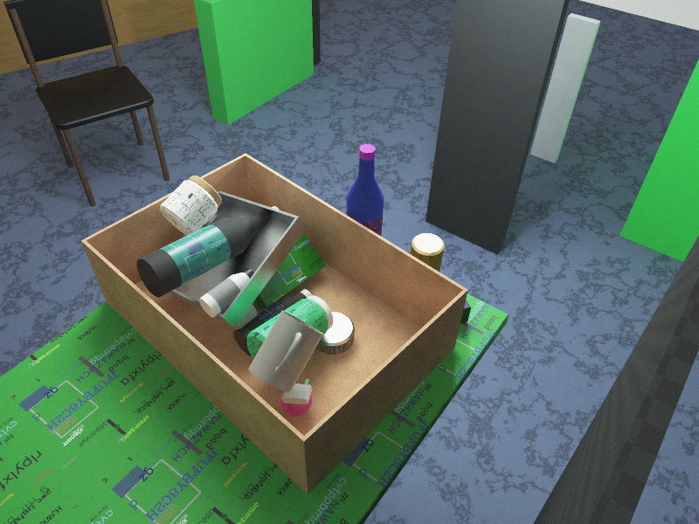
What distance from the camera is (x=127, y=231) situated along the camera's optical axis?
1.186 m

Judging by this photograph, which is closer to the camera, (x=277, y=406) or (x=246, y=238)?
(x=277, y=406)

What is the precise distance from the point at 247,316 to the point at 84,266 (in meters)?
1.798

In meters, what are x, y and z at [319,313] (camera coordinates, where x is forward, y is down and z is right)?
(1.086, 0.093, -0.055)

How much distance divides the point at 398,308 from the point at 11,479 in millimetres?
740

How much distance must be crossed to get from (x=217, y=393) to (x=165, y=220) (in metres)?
0.417

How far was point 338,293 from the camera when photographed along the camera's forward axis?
1.265 metres

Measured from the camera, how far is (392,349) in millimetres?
1161

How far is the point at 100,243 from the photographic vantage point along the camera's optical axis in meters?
1.152

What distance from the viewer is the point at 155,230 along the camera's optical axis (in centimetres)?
124.1

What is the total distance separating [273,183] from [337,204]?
5.436ft

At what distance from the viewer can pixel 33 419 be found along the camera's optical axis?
1044 millimetres

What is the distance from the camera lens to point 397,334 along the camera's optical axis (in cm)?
118.7

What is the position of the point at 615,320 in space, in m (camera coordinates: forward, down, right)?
(2.455, 0.238, 1.092)

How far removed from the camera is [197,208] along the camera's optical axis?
3.851 ft

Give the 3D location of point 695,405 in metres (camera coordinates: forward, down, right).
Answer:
(2.171, 0.522, 1.254)

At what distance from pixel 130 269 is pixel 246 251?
0.861 ft

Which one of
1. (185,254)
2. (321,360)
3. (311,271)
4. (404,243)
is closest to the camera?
(185,254)

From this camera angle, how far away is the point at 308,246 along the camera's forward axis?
4.169 ft

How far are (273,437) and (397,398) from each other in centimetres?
24.5

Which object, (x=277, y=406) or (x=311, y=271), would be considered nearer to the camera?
(x=277, y=406)

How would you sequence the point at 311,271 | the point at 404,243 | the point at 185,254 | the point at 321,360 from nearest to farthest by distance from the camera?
the point at 185,254 → the point at 321,360 → the point at 311,271 → the point at 404,243

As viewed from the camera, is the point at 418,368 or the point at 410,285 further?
the point at 410,285
